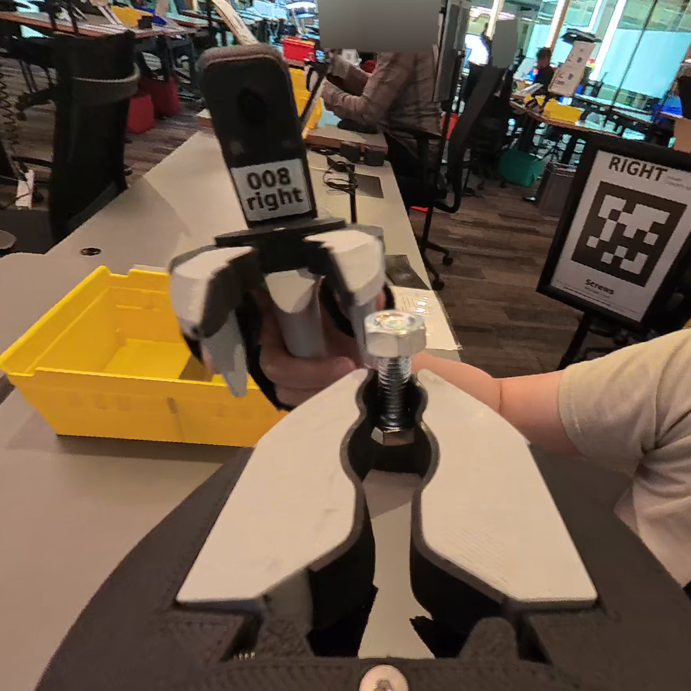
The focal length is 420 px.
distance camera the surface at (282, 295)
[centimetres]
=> 23
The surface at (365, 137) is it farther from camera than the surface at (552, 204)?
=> no
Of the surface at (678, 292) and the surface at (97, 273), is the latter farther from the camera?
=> no
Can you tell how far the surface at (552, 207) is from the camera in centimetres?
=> 407
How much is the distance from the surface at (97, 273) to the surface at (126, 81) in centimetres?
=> 79
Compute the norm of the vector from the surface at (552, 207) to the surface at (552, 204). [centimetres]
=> 2
